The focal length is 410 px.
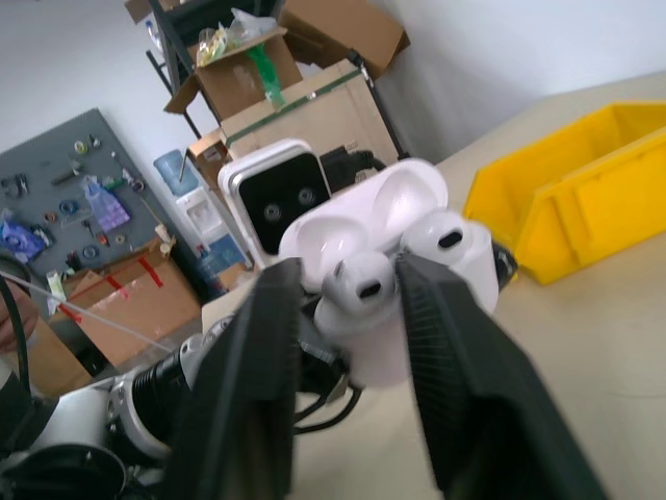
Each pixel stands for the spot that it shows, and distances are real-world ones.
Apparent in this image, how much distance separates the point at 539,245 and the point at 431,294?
281mm

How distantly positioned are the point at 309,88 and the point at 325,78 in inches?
1.84

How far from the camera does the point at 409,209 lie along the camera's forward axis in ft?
0.365

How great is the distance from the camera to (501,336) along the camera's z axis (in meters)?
0.065

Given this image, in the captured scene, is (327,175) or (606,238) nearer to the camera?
(327,175)

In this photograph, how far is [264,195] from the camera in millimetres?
191

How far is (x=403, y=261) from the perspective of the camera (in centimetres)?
8.8

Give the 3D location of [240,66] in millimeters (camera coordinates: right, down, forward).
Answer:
(-206, -436, 979)

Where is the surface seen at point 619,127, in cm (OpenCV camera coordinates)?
(29.2, -12.0, 40.5)

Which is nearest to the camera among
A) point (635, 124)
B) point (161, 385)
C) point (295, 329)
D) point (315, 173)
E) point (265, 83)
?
point (295, 329)

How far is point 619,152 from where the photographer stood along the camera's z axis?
29.5 centimetres

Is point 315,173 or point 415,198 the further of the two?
point 315,173

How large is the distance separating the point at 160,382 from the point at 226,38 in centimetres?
92.8

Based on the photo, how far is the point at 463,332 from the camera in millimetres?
65

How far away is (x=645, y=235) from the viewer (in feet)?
1.048

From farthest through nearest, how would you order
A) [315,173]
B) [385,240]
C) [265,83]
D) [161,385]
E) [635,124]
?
[265,83]
[635,124]
[161,385]
[315,173]
[385,240]

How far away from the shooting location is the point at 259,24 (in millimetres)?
994

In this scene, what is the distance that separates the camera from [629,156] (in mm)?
291

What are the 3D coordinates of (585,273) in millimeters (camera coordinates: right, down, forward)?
(213, 21, 335)

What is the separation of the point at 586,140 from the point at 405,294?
16.61 inches

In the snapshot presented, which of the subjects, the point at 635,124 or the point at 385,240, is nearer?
the point at 385,240

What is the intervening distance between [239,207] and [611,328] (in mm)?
257

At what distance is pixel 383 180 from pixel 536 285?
11.69 inches
